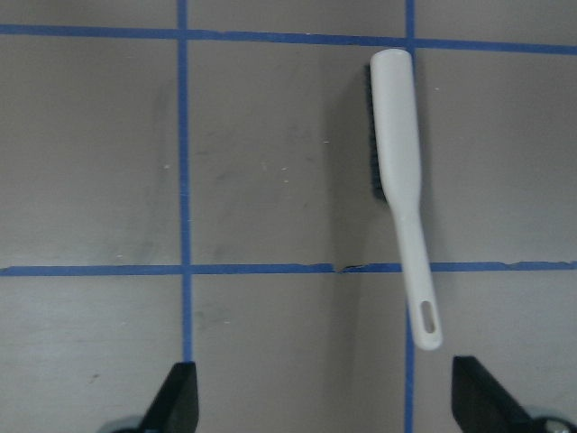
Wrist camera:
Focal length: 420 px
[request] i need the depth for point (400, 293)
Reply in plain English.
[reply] The camera is 45.0 centimetres from point (400, 293).
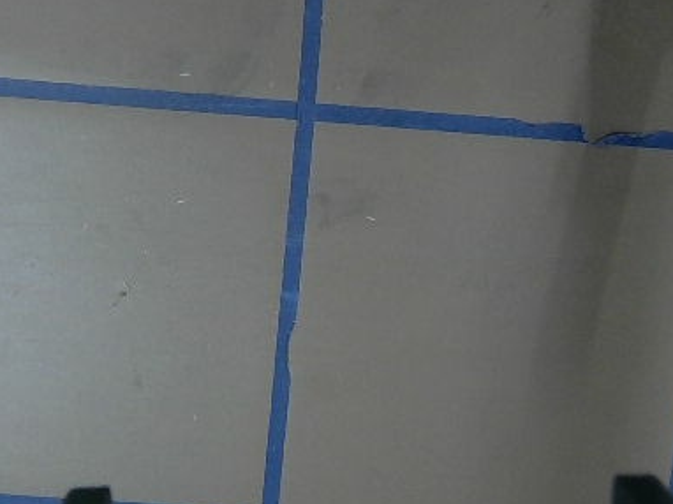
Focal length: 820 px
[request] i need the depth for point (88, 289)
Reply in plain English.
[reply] The camera is 45.0 centimetres from point (88, 289).
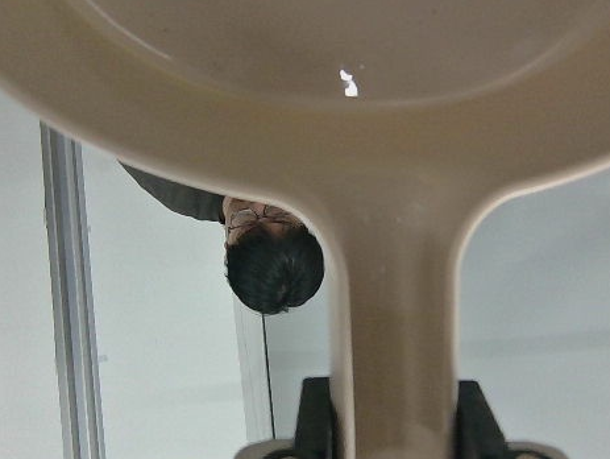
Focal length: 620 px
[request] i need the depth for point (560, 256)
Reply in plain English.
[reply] The camera is 181.1 centimetres from point (560, 256).
